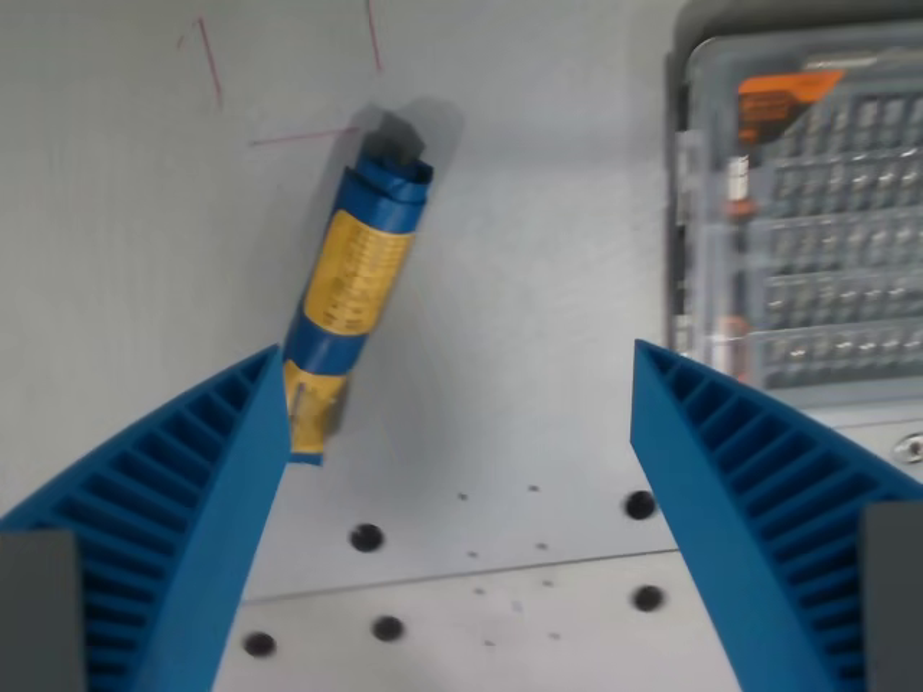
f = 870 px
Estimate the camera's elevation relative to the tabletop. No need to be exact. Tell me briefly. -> The camera is at 361 mm.
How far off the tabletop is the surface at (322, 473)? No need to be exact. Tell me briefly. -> Its height is 0 mm.
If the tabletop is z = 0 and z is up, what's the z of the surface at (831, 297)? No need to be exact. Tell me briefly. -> It's 16 mm up.
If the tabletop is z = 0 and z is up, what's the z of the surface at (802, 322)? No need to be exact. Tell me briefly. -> It's 17 mm up.
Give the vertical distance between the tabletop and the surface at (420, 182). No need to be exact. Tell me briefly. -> Its height is 22 mm.
